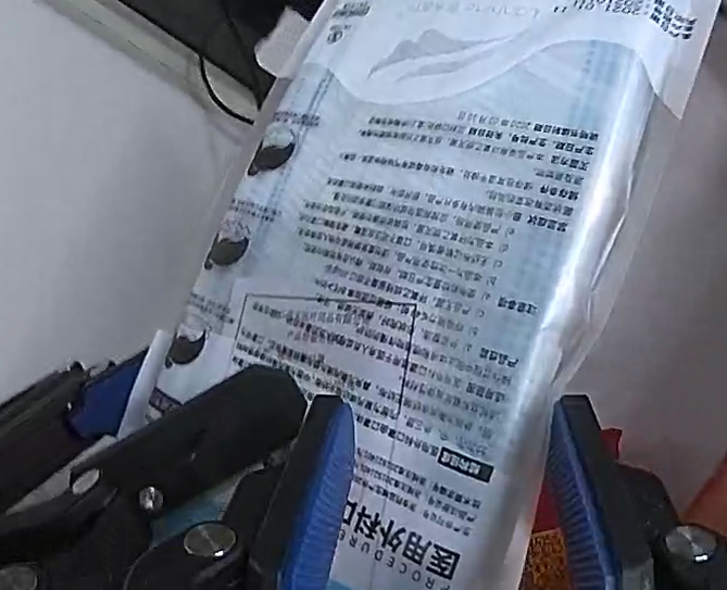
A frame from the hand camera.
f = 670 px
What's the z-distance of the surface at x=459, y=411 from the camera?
The camera is separated from the surface at x=459, y=411 by 4.9 inches.

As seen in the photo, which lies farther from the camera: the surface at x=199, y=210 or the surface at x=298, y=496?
Out of the surface at x=199, y=210 and the surface at x=298, y=496, the one further from the camera is the surface at x=199, y=210.

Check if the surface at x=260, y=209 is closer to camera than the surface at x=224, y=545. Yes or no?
no

